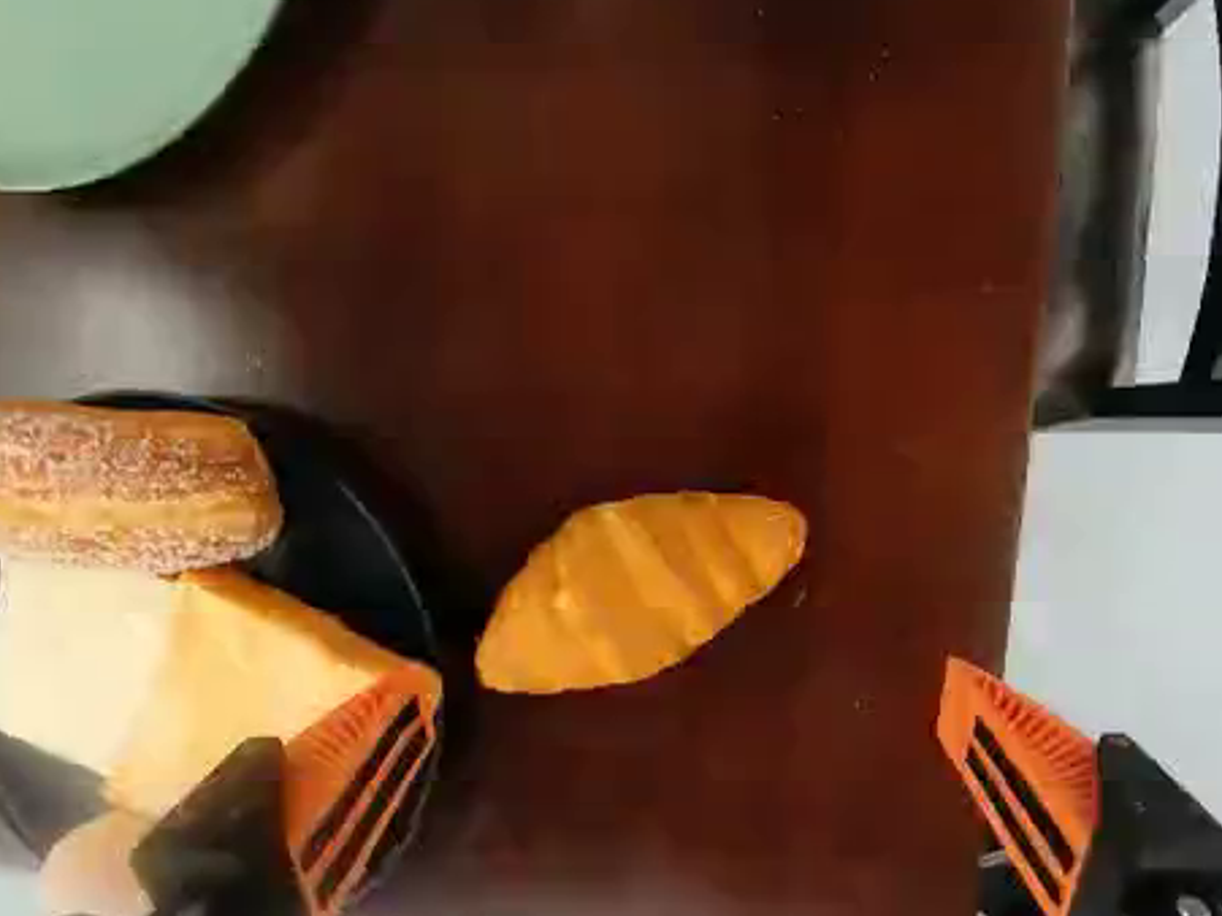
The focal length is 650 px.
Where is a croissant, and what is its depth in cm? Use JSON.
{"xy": [643, 592], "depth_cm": 23.3}
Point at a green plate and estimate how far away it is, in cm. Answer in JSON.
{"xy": [63, 4], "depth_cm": 25.6}
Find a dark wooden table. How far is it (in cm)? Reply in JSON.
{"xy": [876, 280], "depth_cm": 24.5}
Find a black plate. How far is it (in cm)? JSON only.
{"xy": [342, 540], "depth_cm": 27.8}
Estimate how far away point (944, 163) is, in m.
0.236
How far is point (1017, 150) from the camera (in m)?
0.233
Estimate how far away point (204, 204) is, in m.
0.270
